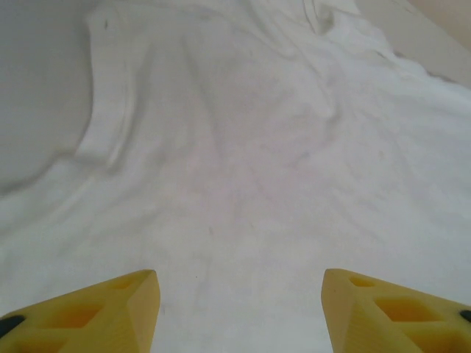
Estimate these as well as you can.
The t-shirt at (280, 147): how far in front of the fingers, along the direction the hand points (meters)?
0.178 meters
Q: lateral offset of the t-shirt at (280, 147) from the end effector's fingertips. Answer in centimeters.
3.7 centimeters right
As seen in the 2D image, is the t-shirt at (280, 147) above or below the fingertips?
above
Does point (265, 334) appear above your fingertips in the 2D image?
no
